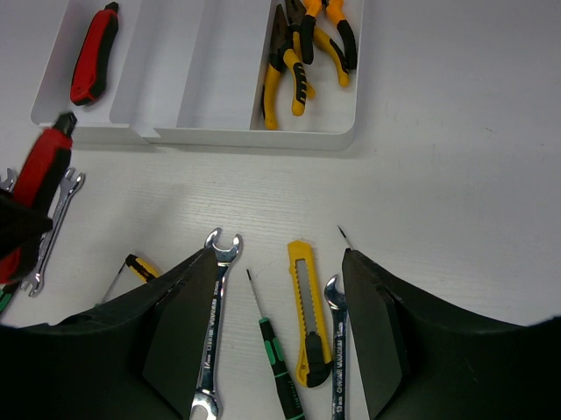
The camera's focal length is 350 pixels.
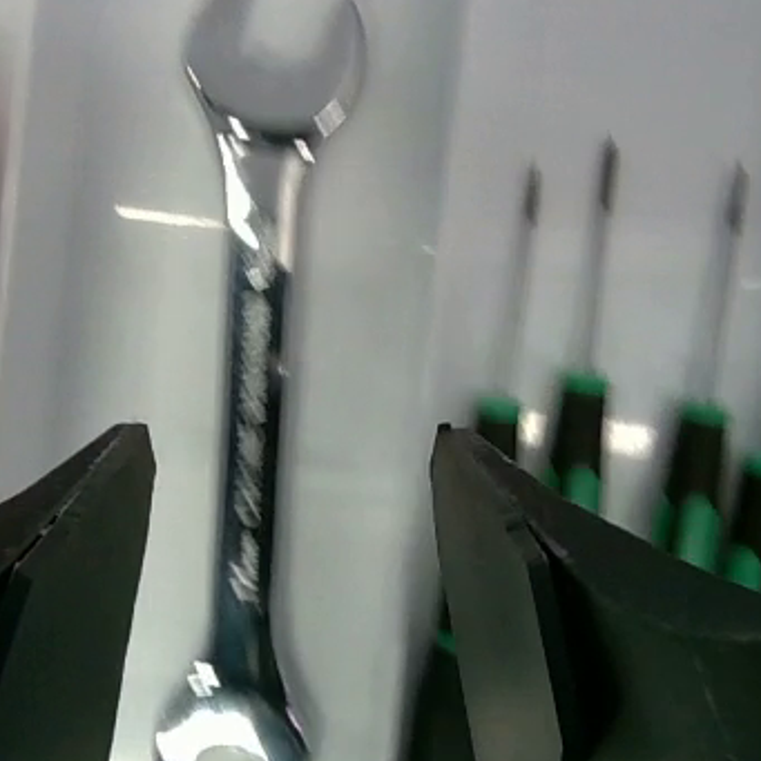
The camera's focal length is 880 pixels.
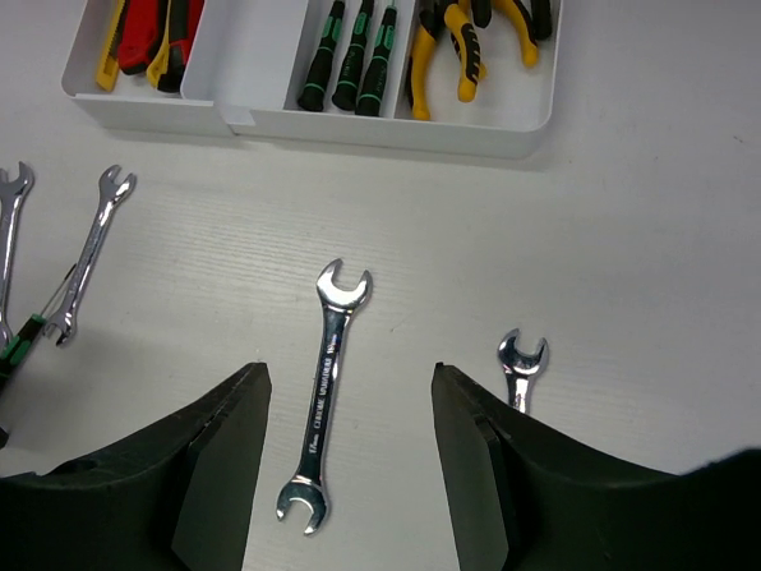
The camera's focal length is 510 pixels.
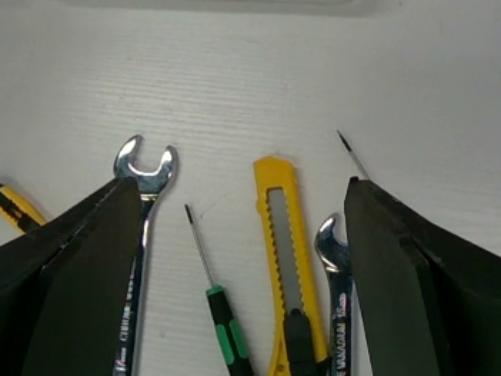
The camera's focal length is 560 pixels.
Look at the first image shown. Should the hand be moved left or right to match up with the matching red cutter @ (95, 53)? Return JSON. {"value": "left"}
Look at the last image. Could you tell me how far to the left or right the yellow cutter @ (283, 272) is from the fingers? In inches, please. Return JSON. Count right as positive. {"right_in": 0.9}
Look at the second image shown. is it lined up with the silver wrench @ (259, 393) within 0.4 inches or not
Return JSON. {"value": false}
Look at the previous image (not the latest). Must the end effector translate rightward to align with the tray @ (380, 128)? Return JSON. {"value": true}
